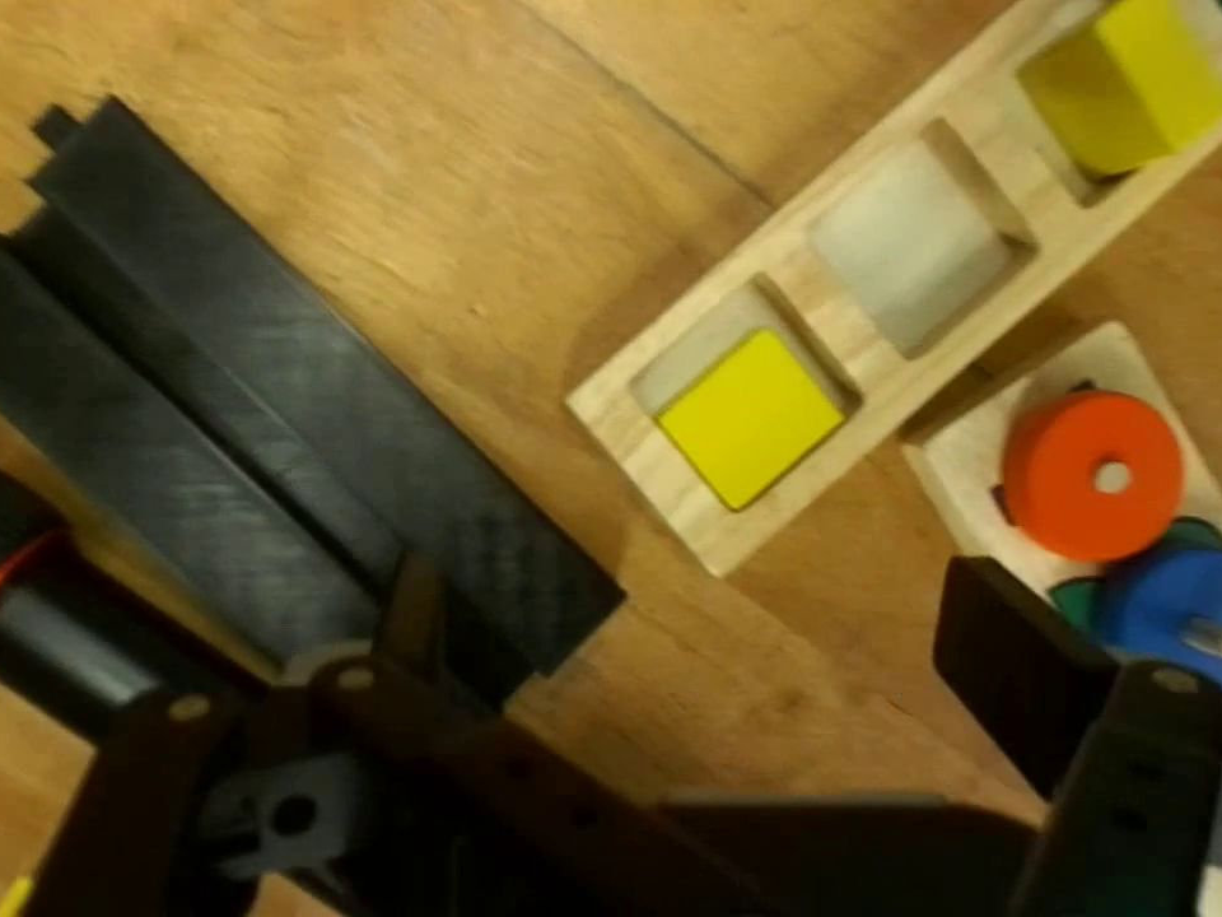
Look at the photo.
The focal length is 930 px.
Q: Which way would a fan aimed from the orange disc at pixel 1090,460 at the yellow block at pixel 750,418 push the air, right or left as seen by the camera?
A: Left
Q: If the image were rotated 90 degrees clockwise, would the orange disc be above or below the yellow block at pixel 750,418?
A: Below
